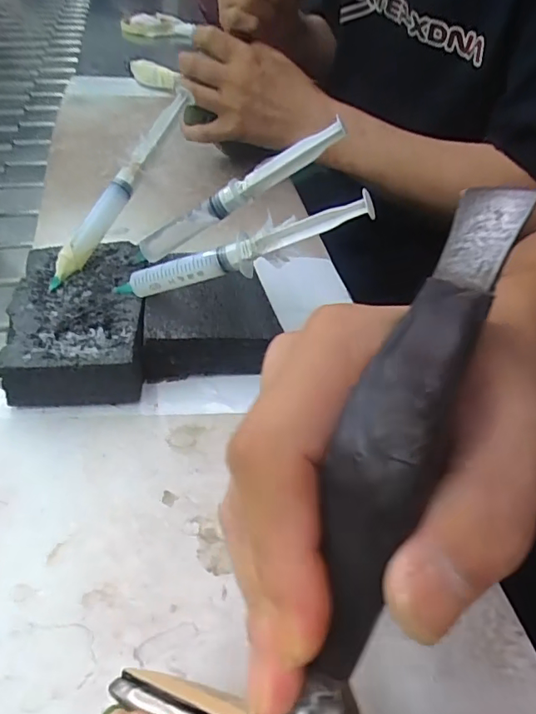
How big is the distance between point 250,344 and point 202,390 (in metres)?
0.042

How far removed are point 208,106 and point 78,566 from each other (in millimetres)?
440

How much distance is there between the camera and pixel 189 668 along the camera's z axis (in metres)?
0.216

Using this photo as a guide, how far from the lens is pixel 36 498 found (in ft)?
0.860

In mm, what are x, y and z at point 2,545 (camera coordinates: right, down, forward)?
(-126, 89, 246)

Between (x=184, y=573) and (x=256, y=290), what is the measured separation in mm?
186

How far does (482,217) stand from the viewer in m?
0.159

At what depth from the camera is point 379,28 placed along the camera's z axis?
25.67 inches

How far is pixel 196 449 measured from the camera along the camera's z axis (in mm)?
295

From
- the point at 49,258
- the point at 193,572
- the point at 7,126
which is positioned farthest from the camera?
the point at 7,126

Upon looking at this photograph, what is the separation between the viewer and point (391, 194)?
510mm

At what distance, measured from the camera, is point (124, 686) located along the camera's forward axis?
15.8 cm

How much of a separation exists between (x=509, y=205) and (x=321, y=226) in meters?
0.133

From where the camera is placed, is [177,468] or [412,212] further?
[412,212]

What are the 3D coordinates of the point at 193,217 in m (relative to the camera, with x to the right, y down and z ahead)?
(-0.048, -0.090, 0.333)

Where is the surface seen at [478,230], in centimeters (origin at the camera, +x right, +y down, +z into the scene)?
(6.4, -3.8, 15.7)

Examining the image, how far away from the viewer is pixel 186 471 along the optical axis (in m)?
0.284

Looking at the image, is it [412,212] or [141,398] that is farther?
[412,212]

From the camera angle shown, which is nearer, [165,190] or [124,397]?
[124,397]

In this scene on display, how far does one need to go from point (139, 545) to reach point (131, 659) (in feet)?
0.162

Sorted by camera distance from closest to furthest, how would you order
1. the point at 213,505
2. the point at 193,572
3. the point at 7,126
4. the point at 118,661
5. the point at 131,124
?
1. the point at 118,661
2. the point at 193,572
3. the point at 213,505
4. the point at 131,124
5. the point at 7,126

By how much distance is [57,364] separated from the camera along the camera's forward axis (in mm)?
286

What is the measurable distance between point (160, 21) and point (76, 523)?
43.09 inches
